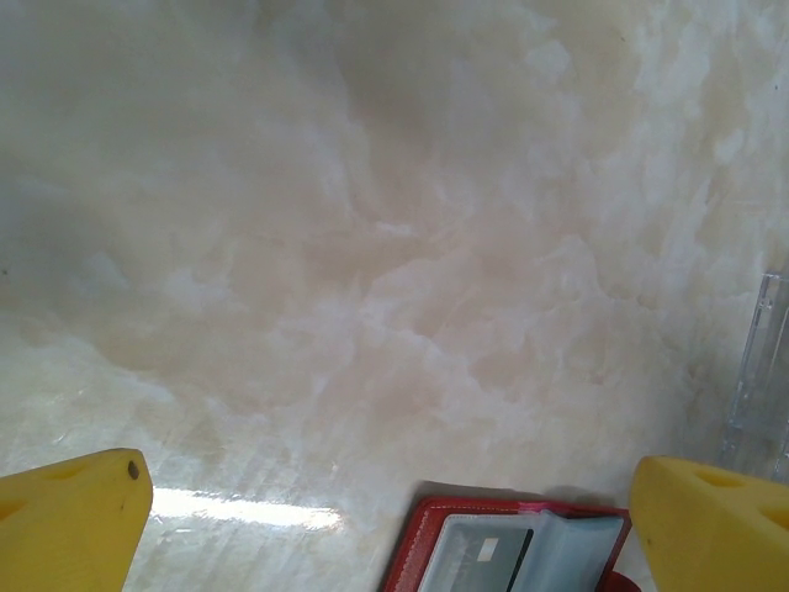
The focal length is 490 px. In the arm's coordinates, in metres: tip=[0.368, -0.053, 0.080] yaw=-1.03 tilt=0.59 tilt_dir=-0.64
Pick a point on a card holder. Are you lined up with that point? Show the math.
Card holder: at (425, 543)
Spot straight below the gripper: (275, 367)
Offset right in the picture ~ 0.055 m
Offset up in the picture ~ -0.084 m
Picture right, in the arm's axes = (cos(yaw), sin(yaw)) = (cos(-1.03), sin(-1.03)) = (0.515, -0.857)
Picture up, in the arm's axes = (-sin(yaw), cos(yaw)) = (0.857, 0.515)
Move = offset right * picture right + offset up * picture up = 0.055 * (0.515, -0.857) + (-0.084) * (0.857, 0.515) = (-0.044, -0.090) m
Goal = tip + move = (0.368, -0.053) + (-0.044, -0.090) = (0.324, -0.143) m
Length of the move = sqrt((-0.044)**2 + (-0.090)**2) = 0.100 m
Lined up (within 0.02 m)? 0.100 >= 0.02, so no
